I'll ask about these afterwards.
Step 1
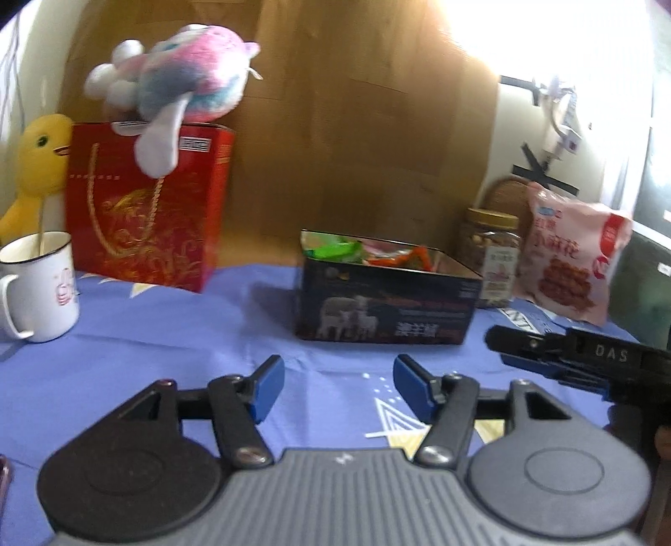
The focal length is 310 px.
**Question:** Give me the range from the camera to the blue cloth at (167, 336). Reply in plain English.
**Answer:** The depth at the blue cloth at (167, 336) is 0.253 m.

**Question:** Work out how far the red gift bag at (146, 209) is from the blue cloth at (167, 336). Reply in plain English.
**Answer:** The Euclidean distance from the red gift bag at (146, 209) to the blue cloth at (167, 336) measures 0.151 m.

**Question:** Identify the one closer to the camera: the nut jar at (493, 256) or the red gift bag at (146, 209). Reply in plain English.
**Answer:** Measured from the camera, the closer of the nut jar at (493, 256) and the red gift bag at (146, 209) is the red gift bag.

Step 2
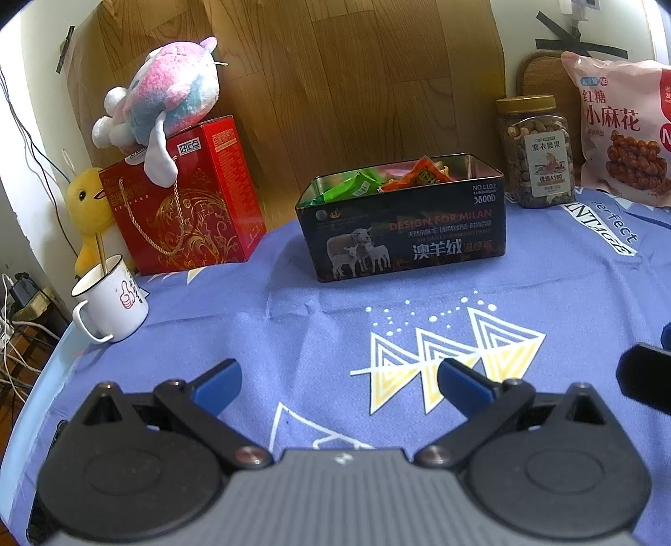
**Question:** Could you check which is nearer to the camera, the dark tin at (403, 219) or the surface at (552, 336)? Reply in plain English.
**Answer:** Comparing the dark tin at (403, 219) and the surface at (552, 336), the smaller distance from the camera belongs to the surface at (552, 336).

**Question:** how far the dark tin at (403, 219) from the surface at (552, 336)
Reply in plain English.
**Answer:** From the dark tin at (403, 219) to the surface at (552, 336) it is 0.166 m.

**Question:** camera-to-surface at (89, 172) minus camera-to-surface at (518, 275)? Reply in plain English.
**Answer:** In this image, the surface at (89, 172) is behind the surface at (518, 275) by roughly 0.090 m.

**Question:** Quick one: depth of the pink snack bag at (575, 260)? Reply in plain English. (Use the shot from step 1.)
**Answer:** The pink snack bag at (575, 260) appears at a camera distance of 0.450 m.

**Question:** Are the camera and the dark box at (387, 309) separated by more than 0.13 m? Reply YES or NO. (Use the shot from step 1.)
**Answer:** YES

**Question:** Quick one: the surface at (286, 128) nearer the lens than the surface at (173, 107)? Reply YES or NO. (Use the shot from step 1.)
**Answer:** NO

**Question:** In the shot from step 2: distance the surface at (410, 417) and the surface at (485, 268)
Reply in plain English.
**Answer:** Taking depth into account, the surface at (410, 417) and the surface at (485, 268) are 0.170 m apart.

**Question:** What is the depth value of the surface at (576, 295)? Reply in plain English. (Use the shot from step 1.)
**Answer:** The distance between the lens and the surface at (576, 295) is 0.462 m.

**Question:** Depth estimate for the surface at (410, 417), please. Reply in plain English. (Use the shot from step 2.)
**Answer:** The image puts the surface at (410, 417) at a depth of 0.184 m.

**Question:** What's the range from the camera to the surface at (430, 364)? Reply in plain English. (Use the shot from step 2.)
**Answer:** The range from the camera to the surface at (430, 364) is 0.213 m.

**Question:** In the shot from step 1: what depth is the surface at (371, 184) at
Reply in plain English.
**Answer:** Relative to the camera, the surface at (371, 184) sits at a depth of 0.462 m.

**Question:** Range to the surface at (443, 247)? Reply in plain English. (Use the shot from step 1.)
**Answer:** Relative to the camera, the surface at (443, 247) sits at a depth of 0.539 m.

